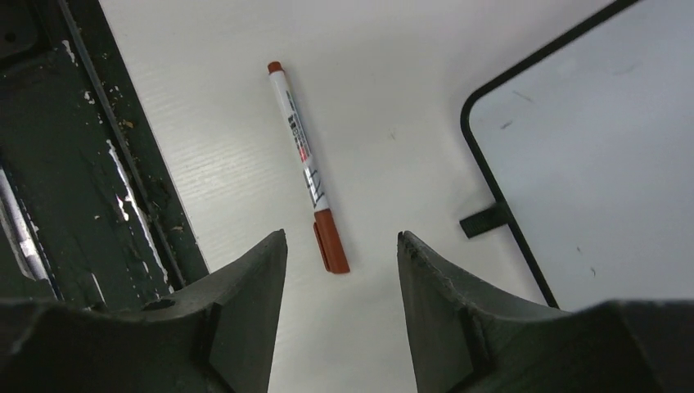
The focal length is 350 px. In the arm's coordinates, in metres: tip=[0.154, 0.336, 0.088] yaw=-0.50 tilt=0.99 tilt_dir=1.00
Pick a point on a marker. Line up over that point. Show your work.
Marker: pixel (324, 225)
Going straight down, the gripper lands at: (330, 236)
Offset right in the image ~ -0.003 m
Offset up in the image ~ 0.008 m
Image right, in the arm's axes = (cos(yaw), sin(yaw)) = (cos(-0.50), sin(-0.50)) = (0.878, -0.479)
Image up, in the arm's axes = (-sin(yaw), cos(yaw)) = (0.479, 0.878)
Move = offset right * image right + offset up * image up = -0.003 * (0.878, -0.479) + 0.008 * (0.479, 0.878) = (0.001, 0.008) m
Goal = tip + move = (0.154, 0.336) + (0.001, 0.008) = (0.155, 0.344) m
Distance to move = sqrt(0.001**2 + 0.008**2) = 0.008 m
Lined up already (within 0.02 m)? 0.008 < 0.02, so yes
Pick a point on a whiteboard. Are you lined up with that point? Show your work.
Whiteboard: pixel (582, 130)
Going straight down, the gripper lands at: (330, 236)
Offset right in the image ~ 0.122 m
Offset up in the image ~ 0.053 m
Image right, in the arm's axes = (cos(yaw), sin(yaw)) = (cos(-0.50), sin(-0.50)) = (0.878, -0.479)
Image up, in the arm's axes = (-sin(yaw), cos(yaw)) = (0.479, 0.878)
Move = offset right * image right + offset up * image up = 0.122 * (0.878, -0.479) + 0.053 * (0.479, 0.878) = (0.133, -0.012) m
Goal = tip + move = (0.154, 0.336) + (0.133, -0.012) = (0.287, 0.324) m
Distance to move = sqrt(0.133**2 + (-0.012)**2) = 0.134 m
Lined up (within 0.02 m)? 0.134 >= 0.02, so no
